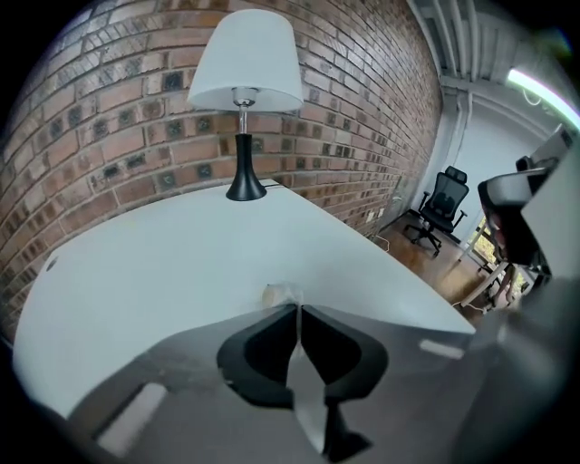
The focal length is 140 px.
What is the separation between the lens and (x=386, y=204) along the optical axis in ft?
4.085

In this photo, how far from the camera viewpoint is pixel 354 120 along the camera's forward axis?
474 millimetres

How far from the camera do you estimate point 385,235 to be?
5.685 feet

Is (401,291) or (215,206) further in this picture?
(215,206)

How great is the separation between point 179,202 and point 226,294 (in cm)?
28.5

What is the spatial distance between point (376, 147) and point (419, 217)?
8.662ft

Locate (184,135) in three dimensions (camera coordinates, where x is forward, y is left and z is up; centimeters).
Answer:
(23.1, 26.4, 24.3)

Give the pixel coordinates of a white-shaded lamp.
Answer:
(244,91)

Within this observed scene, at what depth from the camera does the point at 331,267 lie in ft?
0.536

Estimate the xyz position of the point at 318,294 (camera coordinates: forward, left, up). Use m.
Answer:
(0.134, -0.025, -0.059)

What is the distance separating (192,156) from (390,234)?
223.2cm

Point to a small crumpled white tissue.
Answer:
(279, 294)

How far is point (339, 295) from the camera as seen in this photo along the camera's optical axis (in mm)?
134

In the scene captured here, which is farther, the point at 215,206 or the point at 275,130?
the point at 275,130

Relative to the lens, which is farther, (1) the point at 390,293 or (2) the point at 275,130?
(2) the point at 275,130

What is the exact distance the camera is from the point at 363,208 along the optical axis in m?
0.968

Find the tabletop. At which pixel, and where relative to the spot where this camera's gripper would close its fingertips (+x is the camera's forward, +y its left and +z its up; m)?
[180, 264], offset (0.030, 0.149, 0.019)

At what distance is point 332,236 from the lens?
21.3 centimetres

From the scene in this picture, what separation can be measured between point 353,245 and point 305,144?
16.36 inches

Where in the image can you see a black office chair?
(439, 204)

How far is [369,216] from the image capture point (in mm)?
1108
